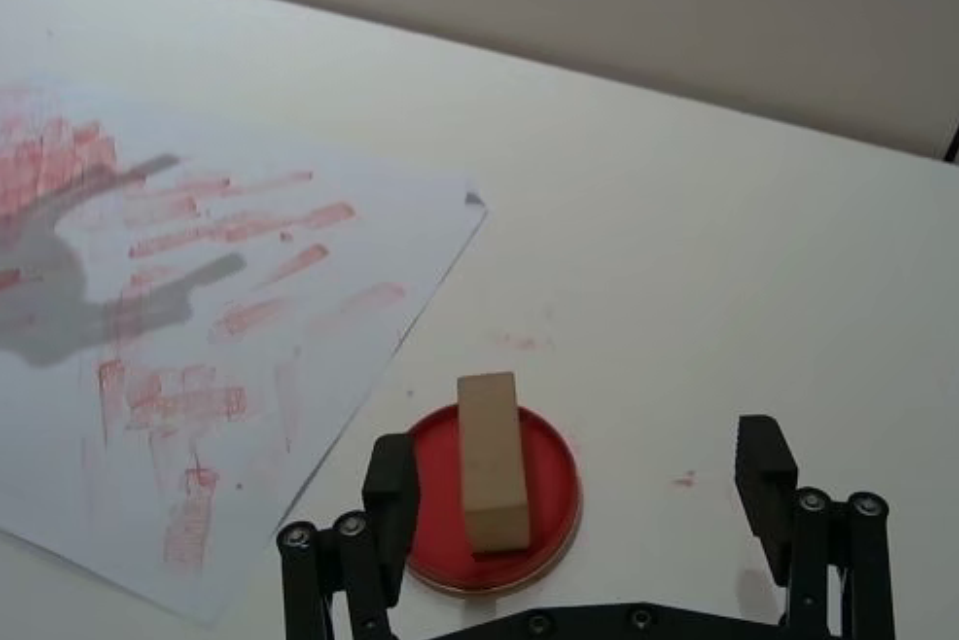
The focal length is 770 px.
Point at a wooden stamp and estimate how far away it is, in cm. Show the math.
Pixel: (491, 456)
Opposite edges: (483, 374), (500, 552)
Size in pixels = √((500 - 483)² + (552 - 374)²) = 179 px
Physical size ≈ 5.4 cm
Depth = focal length × physical size / size in pixels = 770 × 5.4 / 179 = 23.2 cm
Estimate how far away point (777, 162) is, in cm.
37.4
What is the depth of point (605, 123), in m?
0.396
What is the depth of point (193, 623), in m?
0.231
